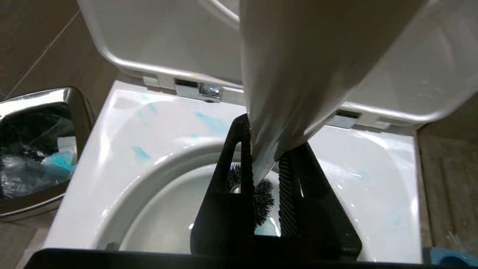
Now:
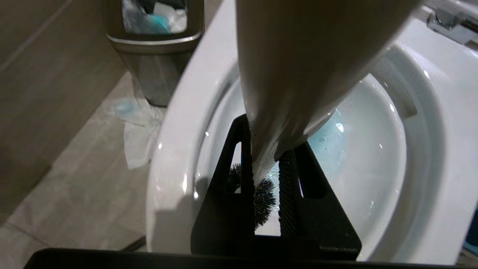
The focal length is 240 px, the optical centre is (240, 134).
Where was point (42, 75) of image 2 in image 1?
out of view
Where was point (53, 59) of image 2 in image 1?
out of view
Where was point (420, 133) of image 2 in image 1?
hidden
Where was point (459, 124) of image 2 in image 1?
[374, 223]
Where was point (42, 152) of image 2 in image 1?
out of view
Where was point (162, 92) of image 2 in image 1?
hidden
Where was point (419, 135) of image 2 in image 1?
hidden
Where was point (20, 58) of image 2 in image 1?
out of view
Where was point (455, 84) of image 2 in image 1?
[356, 175]
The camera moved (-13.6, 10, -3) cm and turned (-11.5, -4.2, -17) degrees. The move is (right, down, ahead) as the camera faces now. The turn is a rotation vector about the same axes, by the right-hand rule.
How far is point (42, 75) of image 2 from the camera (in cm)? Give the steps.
Match in image 1: out of view, so can't triangulate
Estimated depth ~ 46.5 cm
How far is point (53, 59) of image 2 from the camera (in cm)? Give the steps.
Match in image 1: out of view, so can't triangulate
Estimated depth ~ 46.9 cm
